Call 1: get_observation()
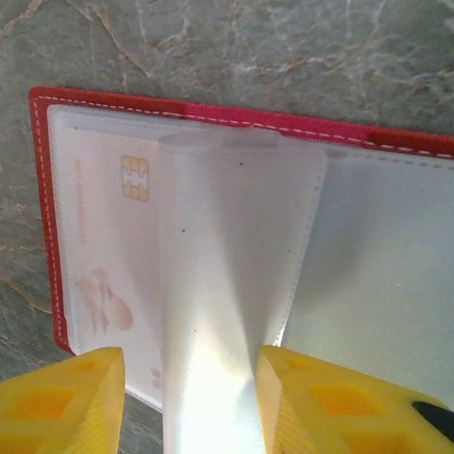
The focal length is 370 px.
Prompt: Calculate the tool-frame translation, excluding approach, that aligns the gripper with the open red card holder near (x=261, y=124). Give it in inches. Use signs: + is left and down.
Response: (-0.6, -2.2)

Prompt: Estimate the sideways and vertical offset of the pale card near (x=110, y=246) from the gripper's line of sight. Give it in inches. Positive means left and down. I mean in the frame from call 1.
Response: (+1.0, -0.6)

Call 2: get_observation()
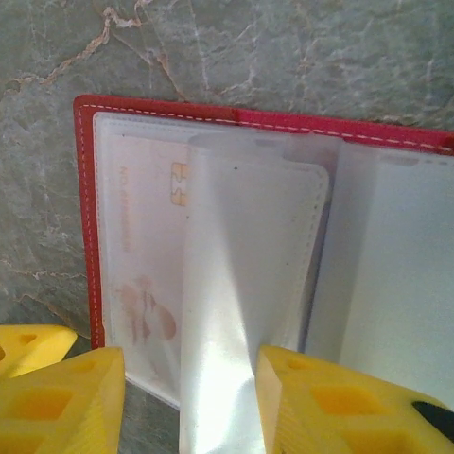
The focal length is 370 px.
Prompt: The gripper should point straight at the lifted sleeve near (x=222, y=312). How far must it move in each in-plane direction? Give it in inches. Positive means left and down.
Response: (-0.3, -0.4)

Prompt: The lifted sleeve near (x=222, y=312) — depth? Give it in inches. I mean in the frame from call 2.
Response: 3.8

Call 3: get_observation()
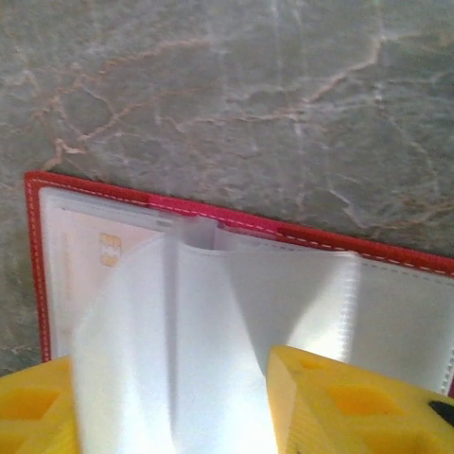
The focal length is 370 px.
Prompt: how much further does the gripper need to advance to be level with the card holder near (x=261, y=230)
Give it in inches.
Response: 0.9

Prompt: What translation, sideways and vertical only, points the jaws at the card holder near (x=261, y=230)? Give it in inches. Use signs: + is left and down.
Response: (-0.8, -1.0)

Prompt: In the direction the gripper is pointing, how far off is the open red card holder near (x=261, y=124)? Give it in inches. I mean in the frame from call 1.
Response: 0.7

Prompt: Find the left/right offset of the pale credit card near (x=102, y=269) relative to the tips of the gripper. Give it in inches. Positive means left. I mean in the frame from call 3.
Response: +1.3

